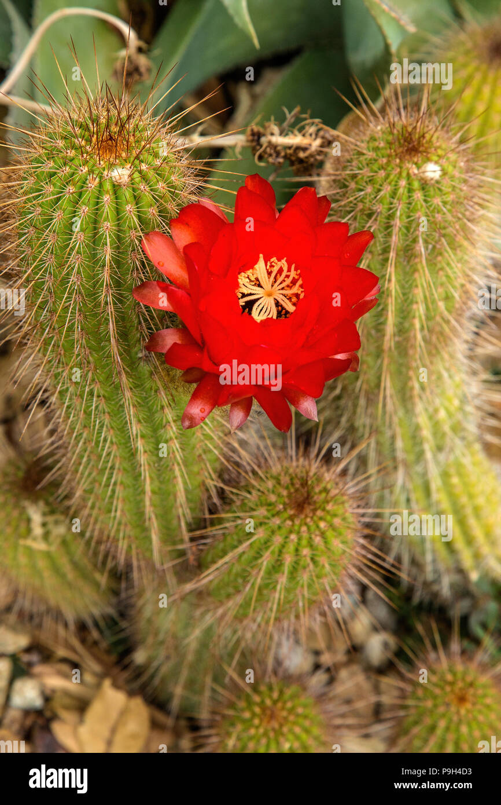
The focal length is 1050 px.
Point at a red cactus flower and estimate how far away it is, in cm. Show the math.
Location: (259, 302)
Endpoints: (235, 427), (268, 183)
Size in the image = √((268 - 235)² + (427 - 183)²) = 246 px
Physical size ≈ 7.7 cm
Depth = focal length · physical size / size in the image = 1050 · 7.7 / 246 = 32.9 cm
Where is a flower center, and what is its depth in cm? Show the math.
Location: (269, 289)
Endpoints: (239, 299), (301, 280)
Size in the image = √((301 - 239)² + (299 - 280)²) = 65 px
Physical size ≈ 2.1 cm
Depth = focal length · physical size / size in the image = 1050 · 2.1 / 65 = 33.9 cm
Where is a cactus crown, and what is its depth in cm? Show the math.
Location: (288, 540)
Endpoints: (230, 619), (338, 460)
Size in the image = √((338 - 230)² + (619 - 460)²) = 192 px
Physical size ≈ 7.2 cm
Depth = focal length · physical size / size in the image = 1050 · 7.2 / 192 = 39.4 cm
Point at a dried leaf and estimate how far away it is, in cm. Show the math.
Location: (101, 718)
Endpoints: (88, 751), (114, 687)
Size in the image = √((114 - 88)² + (751 - 687)²) = 69 px
Physical size ≈ 3.0 cm
Depth = focal length · physical size / size in the image = 1050 · 3.0 / 69 = 45.7 cm
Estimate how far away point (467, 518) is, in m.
0.49
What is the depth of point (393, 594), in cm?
52.3
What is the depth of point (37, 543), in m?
0.44
